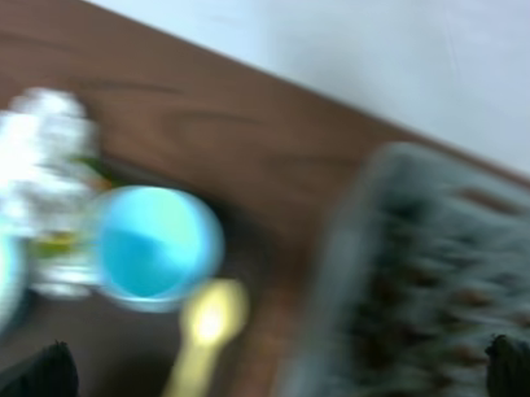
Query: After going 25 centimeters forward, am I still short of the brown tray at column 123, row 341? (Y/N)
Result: N
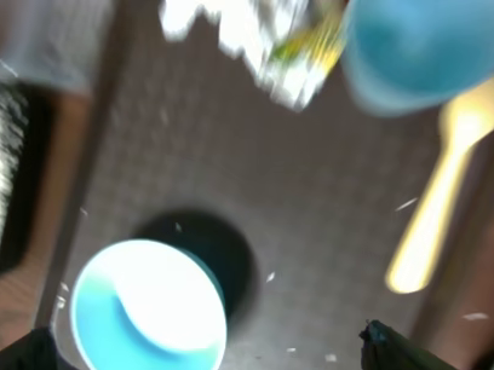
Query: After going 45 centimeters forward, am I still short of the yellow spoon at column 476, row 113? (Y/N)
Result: N
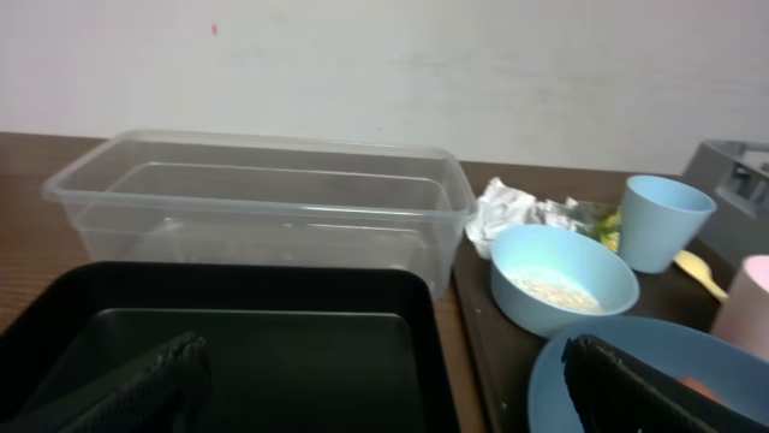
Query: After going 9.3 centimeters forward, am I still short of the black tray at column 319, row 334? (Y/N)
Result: Y
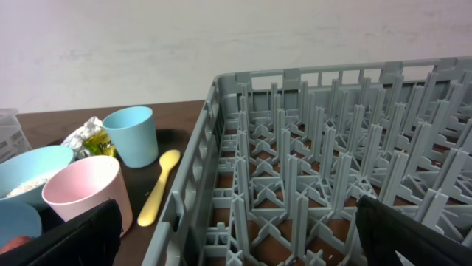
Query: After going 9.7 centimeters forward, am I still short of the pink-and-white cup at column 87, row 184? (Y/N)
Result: Y
